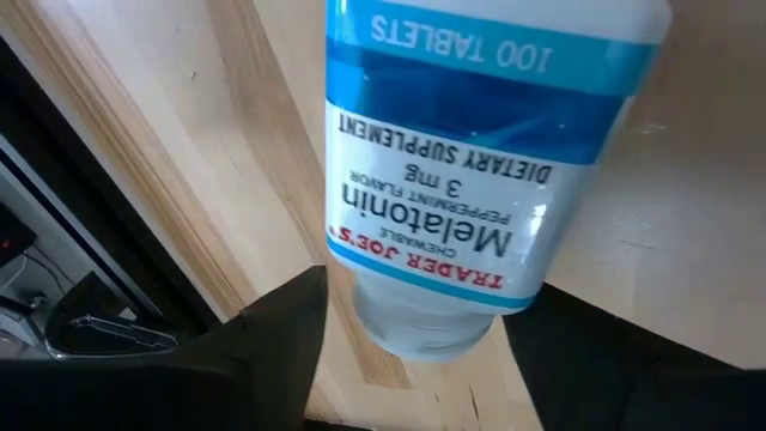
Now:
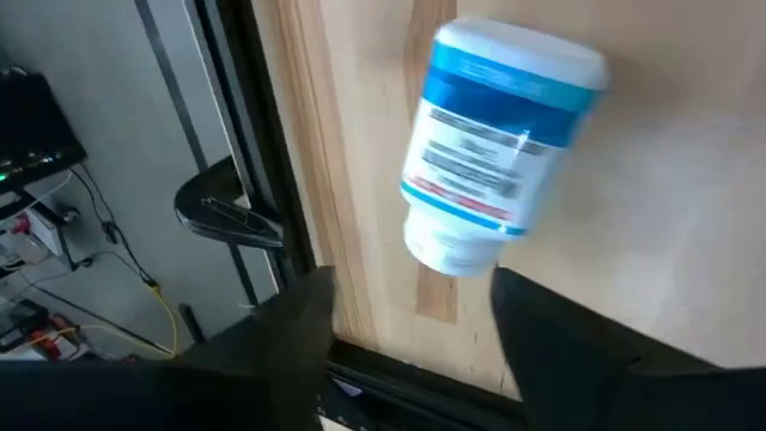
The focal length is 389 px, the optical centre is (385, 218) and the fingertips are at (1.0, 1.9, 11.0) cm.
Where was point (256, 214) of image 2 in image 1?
[141, 328]
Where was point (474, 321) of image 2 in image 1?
[429, 383]
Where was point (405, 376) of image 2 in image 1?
out of view
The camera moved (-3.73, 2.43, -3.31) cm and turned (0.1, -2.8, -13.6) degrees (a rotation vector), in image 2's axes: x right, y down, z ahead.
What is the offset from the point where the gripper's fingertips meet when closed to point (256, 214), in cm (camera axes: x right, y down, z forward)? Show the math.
In image 1: (141, 328)
Lens distortion: small
Corrected for the turn = (141, 328) rotated by (-0.1, 2.8, 13.6) degrees = (148, 269)
Parallax in x = 148 - 256 = -108 px
Pixels from centre = 148 - 385 = -237 px
Depth = (focal length · move right - pixels from centre · move ahead) / parallax = (389 · (-3.73) - (-237) · (-3.31)) / (-108) = (-1450.97 - 784.47) / (-108) = -2235.44 / (-108) = 20.7 cm
Right of the camera = (x - centre x) · depth / focal length = (256 - 385) · 20.7 / 389 = -6.9 cm
Down from the camera = (y - centre y) · depth / focal length = (214 - 218) · 20.7 / 389 = -0.2 cm
From the fingertips = (right, down, depth) - fingertips = (-6.9, -0.2, 20.7) - (1.0, 1.9, 11.0) = (-7.9, -2.1, 9.7) cm
If I closed now, would that point be between the fingertips? no
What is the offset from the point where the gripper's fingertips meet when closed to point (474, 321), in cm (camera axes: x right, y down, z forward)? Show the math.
In image 1: (429, 383)
Lens distortion: small
Corrected for the turn = (429, 383) rotated by (-0.1, 2.8, 13.6) degrees = (408, 392)
Parallax in y = 392 - 321 = 71 px
Pixels from centre = 392 - 218 = 174 px
Depth = (focal length · move down - pixels from centre · move ahead) / parallax = (389 · 2.43 - 174 · (-3.31)) / 71 = (945.27 - (-575.94)) / 71 = 1521.21 / 71 = 21.4 cm
Right of the camera = (x - centre x) · depth / focal length = (474 - 385) · 21.4 / 389 = 4.9 cm
Down from the camera = (y - centre y) · depth / focal length = (321 - 218) · 21.4 / 389 = 5.7 cm
From the fingertips = (right, down, depth) - fingertips = (4.9, 5.7, 21.4) - (1.0, 1.9, 11.0) = (3.9, 3.8, 10.4) cm
If I closed now, would that point be between the fingertips? no
